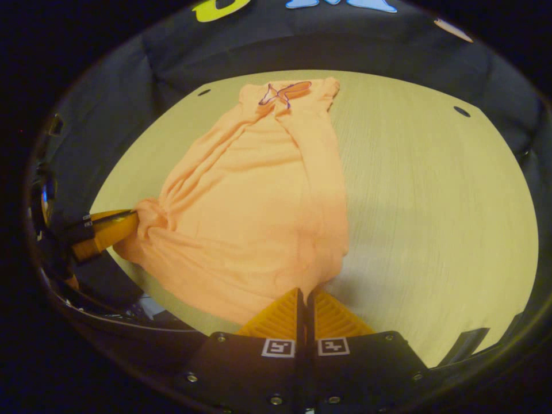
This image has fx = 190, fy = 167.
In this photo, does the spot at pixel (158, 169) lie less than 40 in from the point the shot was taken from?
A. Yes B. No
A
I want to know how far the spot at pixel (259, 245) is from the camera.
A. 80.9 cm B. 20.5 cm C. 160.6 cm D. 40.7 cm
B
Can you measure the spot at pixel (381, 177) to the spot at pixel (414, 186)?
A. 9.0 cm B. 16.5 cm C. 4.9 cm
C
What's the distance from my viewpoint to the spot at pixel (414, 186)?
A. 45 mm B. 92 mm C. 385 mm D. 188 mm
D
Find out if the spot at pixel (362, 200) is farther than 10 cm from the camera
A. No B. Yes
B
